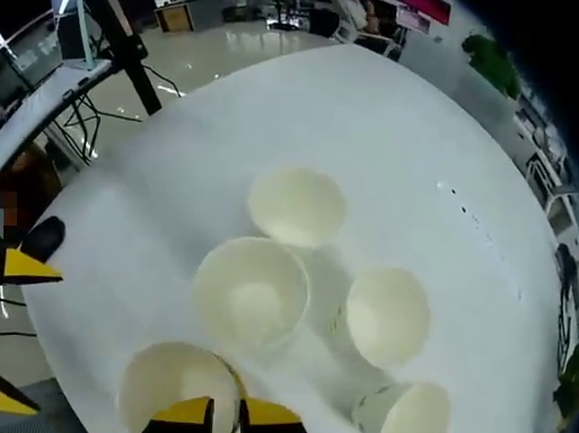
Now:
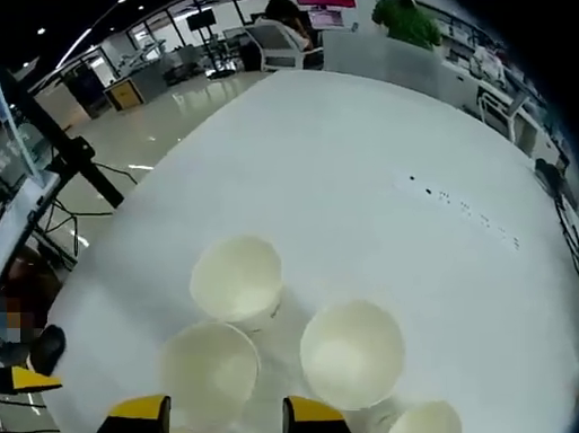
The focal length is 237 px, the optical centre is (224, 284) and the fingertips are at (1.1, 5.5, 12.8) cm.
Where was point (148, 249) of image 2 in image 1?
[183, 160]
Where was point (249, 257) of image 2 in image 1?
[316, 192]
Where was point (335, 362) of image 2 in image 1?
[367, 318]
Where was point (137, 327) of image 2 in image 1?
[149, 240]
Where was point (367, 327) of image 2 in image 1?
[401, 296]
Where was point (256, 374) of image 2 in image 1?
[304, 306]
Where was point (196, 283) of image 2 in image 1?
[254, 200]
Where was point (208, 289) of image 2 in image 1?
[267, 209]
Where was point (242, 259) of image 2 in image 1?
[307, 192]
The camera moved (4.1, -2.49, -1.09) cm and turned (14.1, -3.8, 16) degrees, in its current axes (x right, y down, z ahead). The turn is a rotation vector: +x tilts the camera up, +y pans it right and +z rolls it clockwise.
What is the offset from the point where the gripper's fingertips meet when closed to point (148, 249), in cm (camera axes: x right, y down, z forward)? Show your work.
Same point in image 1: (183, 160)
Lens distortion: too large to triangulate
Depth ≈ 33.7 cm
Right of the camera ≈ -11.4 cm
Down from the camera ≈ -5.2 cm
From the fingertips = (right, down, depth) - fingertips = (-11.4, -5.2, 33.7) - (1.1, 5.5, 12.8) = (-12.5, -10.7, 20.9) cm
Between the fingers? no
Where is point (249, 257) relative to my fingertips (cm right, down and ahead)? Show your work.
Same point in image 1: (316, 192)
Lens distortion: too large to triangulate
Depth ≈ 18.5 cm
Right of the camera = (x - centre x) × depth / focal length = (249 - 224) × 18.5 / 237 = 2.0 cm
Down from the camera = (y - centre y) × depth / focal length = (257 - 284) × 18.5 / 237 = -2.1 cm
From the fingertips = (right, down, depth) - fingertips = (2.0, -2.1, 18.5) - (1.1, 5.5, 12.8) = (0.9, -7.6, 5.7) cm
Between the fingers? no
